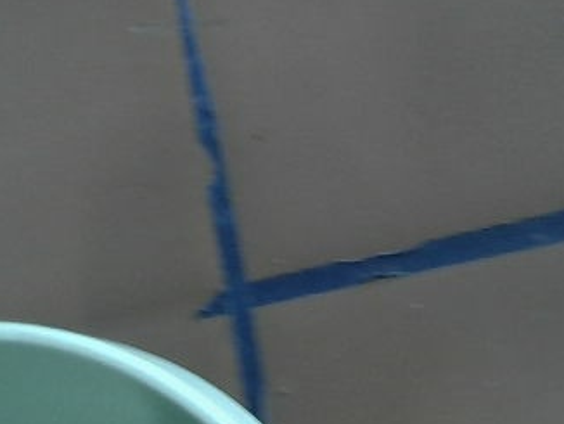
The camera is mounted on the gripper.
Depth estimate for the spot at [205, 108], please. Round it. 13 inches
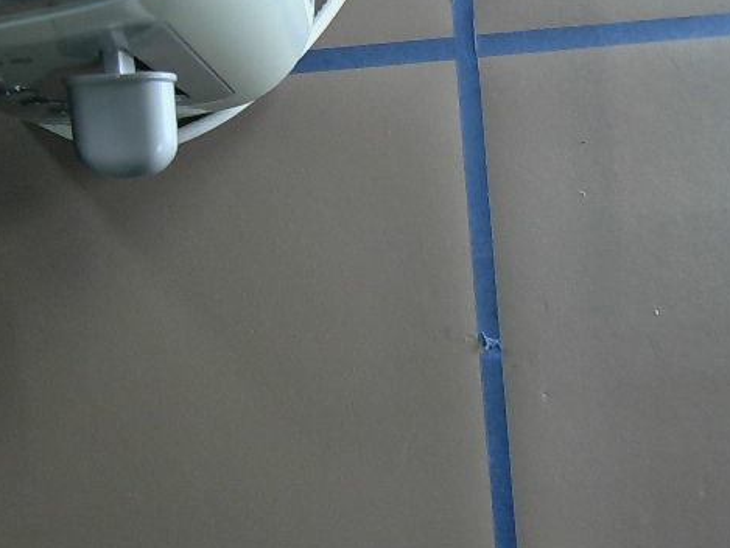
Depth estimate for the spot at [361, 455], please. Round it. 13 inches
